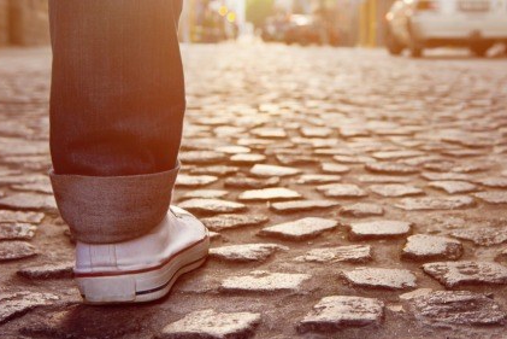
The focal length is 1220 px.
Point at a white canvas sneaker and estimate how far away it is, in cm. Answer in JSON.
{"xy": [141, 261], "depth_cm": 144.1}
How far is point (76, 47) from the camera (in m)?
1.332
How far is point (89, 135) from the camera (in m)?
1.365
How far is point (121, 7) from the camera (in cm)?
132.1
